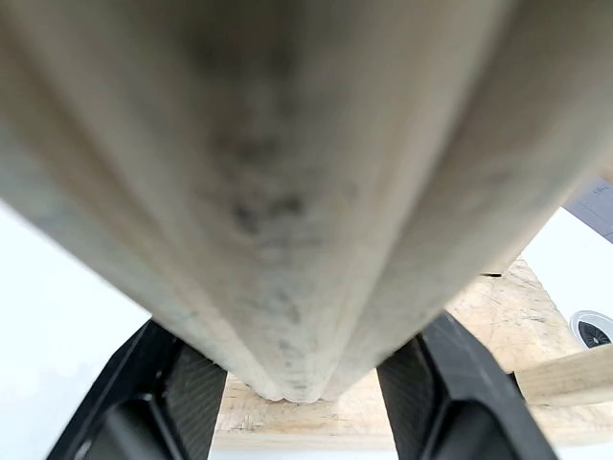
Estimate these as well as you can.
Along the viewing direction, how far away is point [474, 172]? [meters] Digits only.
0.036

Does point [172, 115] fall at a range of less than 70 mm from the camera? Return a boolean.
True

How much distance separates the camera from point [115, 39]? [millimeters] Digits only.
29

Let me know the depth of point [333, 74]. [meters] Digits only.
0.029

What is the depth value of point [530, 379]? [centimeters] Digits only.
13.7

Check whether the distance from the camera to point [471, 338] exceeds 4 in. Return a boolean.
False

